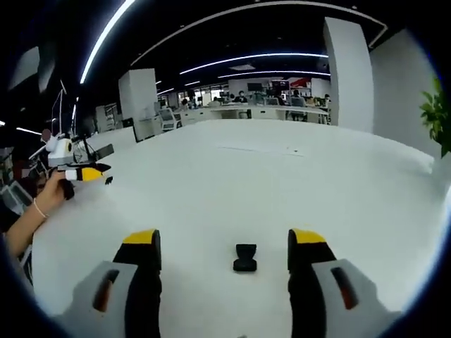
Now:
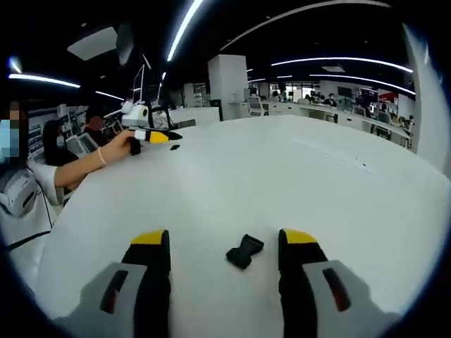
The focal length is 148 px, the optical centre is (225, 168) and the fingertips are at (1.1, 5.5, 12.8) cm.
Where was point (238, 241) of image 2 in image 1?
[233, 254]
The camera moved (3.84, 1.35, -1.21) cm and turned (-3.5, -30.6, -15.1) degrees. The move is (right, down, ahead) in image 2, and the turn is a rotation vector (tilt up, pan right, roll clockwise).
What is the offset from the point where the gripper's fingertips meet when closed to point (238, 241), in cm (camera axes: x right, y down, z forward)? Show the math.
Match in image 1: (233, 254)
Lens distortion: large, but it mostly cancels out here
Corrected for the turn = (233, 254) rotated by (3.5, 30.6, 15.1) degrees = (294, 264)
Parallax in x = 294 - 238 = 56 px
Pixels from centre = 294 - 225 = 69 px
Depth = (focal length * move right - pixels from centre * move ahead) / parallax = (148 * 3.84 - 69 * (-1.21)) / 56 = (568.32 - (-83.49)) / 56 = 651.81 / 56 = 11.6 cm
Right of the camera: about 1.1 cm
Down from the camera: about 6.3 cm
From the fingertips = (right, down, depth) - fingertips = (1.1, 6.3, 11.6) - (1.1, 5.5, 12.8) = (0.0, 0.8, -1.2) cm
Between the fingers? yes
